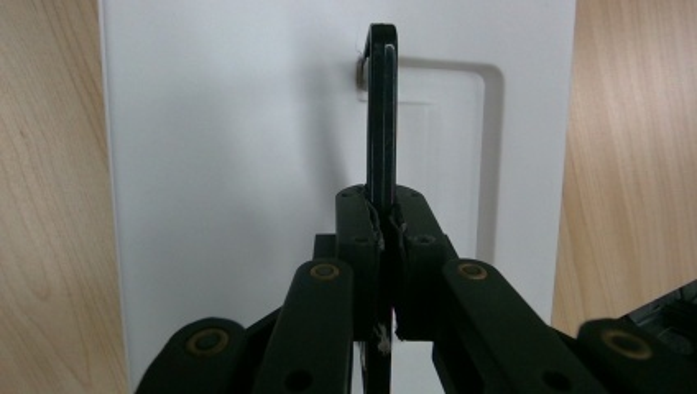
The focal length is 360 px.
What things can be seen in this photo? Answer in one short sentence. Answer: A black gripper, a white panel with a recessed area, and a light wood-grain surface.
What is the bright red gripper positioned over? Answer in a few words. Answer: The gripper is black, not red.
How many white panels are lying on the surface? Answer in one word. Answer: One
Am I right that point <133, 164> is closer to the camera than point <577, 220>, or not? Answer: Yes
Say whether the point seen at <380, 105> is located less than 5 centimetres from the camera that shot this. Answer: No
